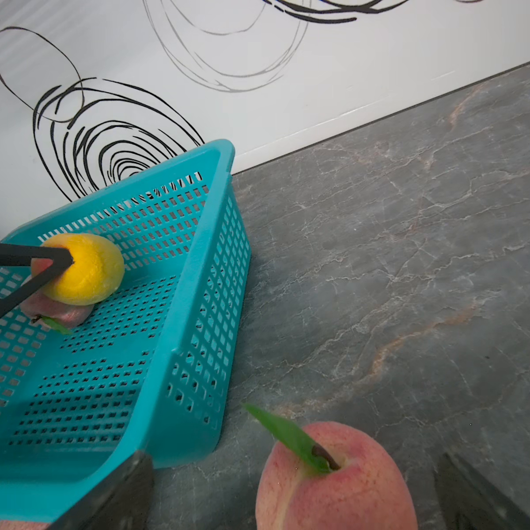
### When the green leaf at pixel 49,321 is dragged toward the photo's centre, which side of it leads, left or right?
right

### If someone blew on the basket at pixel 17,409 from the side facing away from the middle of the photo, which way would it drift in the image, left or right?
right

